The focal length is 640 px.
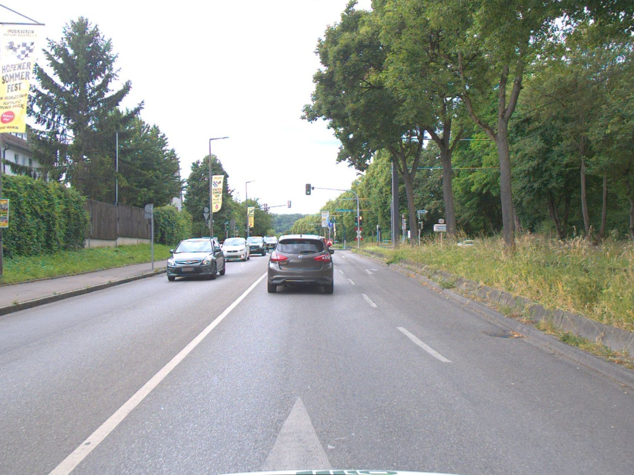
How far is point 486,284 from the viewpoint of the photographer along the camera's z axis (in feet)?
50.0

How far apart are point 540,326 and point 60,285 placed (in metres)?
15.1

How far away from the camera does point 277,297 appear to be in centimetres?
1586

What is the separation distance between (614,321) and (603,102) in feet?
102

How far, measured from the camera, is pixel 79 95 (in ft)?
137

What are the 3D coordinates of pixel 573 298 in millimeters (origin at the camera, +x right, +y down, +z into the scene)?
(4081, 930, 10208)

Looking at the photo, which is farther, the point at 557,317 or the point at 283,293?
the point at 283,293

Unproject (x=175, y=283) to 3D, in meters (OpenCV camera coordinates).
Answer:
(-4.97, 1.54, 22.50)

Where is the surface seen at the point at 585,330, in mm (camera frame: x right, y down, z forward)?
(3860, 1276, 9242)

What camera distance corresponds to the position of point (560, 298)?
1073cm

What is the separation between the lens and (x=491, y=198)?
63747 mm

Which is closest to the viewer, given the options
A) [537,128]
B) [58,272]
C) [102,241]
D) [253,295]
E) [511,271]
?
[511,271]

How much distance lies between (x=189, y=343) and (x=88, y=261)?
22753 millimetres

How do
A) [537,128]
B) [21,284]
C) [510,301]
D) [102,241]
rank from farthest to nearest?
[537,128]
[102,241]
[21,284]
[510,301]

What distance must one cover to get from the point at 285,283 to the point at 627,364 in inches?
392

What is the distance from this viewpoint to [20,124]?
62.5 feet

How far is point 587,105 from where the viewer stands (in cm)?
3702

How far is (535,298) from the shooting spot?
1178 cm

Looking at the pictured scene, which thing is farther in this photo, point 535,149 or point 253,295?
point 535,149

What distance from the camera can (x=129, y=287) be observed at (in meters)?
21.0

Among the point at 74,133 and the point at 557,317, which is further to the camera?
the point at 74,133

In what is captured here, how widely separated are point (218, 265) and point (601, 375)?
18.6 metres

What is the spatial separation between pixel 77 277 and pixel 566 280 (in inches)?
746
